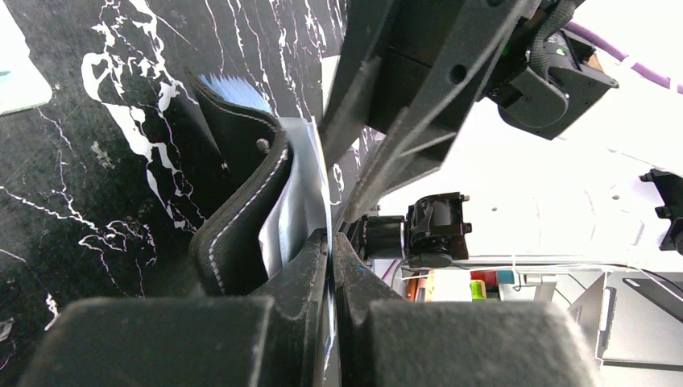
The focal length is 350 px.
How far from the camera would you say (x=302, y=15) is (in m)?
0.36

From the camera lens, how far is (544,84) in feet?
0.77

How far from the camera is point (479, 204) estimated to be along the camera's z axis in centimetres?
43.1

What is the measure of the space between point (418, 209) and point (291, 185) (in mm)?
360

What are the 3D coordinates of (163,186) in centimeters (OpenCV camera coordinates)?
(-8.9, -0.5, 17.9)

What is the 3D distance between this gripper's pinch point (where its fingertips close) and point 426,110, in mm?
72

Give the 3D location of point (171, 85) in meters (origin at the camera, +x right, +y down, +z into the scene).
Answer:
(-0.089, -0.060, 0.188)

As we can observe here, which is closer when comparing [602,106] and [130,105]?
[130,105]

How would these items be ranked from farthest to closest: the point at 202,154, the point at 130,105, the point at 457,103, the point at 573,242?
the point at 573,242 → the point at 202,154 → the point at 457,103 → the point at 130,105

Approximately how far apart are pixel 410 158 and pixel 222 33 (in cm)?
15.2

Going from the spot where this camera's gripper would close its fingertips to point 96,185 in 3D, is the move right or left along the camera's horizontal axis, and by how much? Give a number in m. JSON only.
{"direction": "left", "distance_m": 0.098}

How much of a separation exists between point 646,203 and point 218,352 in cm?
46.3

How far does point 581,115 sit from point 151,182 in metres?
0.29

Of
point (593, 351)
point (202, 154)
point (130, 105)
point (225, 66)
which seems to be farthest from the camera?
point (593, 351)

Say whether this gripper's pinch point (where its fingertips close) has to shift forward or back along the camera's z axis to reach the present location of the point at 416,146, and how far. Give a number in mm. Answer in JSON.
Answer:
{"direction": "forward", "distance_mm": 27}

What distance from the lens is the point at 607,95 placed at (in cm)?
24.4

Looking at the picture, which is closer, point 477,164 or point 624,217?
point 624,217

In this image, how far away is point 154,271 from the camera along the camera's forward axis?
0.17 meters

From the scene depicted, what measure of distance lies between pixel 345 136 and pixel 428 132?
0.147 feet

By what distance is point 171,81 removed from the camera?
0.19 metres

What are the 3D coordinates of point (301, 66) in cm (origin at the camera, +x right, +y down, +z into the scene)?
(-3.4, -13.3, 35.4)

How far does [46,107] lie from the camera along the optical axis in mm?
129

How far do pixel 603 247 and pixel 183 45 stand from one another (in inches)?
17.79

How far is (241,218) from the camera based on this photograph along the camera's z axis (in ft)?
0.38

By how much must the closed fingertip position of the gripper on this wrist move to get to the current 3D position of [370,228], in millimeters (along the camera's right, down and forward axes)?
(52, 26, 336)

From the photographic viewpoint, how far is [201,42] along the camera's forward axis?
213mm
